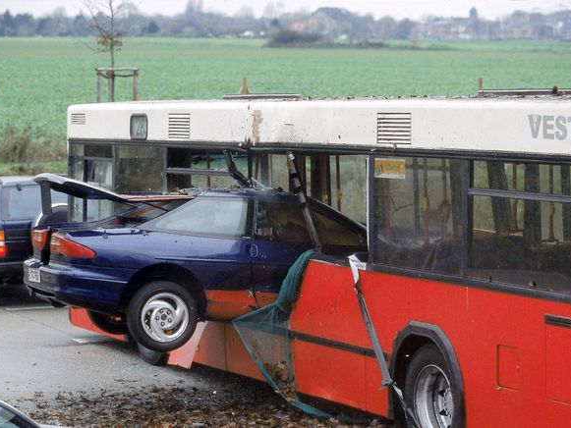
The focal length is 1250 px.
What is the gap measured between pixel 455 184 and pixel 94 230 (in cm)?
381

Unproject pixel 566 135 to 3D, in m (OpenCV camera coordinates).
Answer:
(1.69, -0.47, 7.51)

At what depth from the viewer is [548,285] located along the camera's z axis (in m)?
7.59

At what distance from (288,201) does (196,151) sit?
5.07 feet

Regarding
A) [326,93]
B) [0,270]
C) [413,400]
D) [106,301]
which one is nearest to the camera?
[413,400]

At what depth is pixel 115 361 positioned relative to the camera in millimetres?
13081

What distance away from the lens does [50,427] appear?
7.22 meters

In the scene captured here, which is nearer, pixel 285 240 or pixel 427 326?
pixel 427 326

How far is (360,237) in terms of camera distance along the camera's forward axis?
10.5 meters

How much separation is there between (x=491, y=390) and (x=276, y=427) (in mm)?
2277

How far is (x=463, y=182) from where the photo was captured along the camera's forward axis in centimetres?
839

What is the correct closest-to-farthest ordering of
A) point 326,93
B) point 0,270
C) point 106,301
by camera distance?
1. point 106,301
2. point 0,270
3. point 326,93

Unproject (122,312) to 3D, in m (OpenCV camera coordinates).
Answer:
(-1.42, 0.86, 10.84)

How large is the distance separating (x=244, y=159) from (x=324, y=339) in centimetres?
242

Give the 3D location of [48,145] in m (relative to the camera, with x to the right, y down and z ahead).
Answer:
(-5.82, -1.68, 30.57)

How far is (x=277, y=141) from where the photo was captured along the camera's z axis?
1058cm

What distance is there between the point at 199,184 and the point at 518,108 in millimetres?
4760

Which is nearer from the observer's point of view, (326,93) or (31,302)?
(31,302)

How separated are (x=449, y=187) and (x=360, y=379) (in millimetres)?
1812

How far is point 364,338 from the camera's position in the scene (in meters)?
9.40

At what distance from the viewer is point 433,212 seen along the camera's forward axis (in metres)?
8.65

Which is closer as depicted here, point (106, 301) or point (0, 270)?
point (106, 301)

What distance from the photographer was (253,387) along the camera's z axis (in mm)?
11865
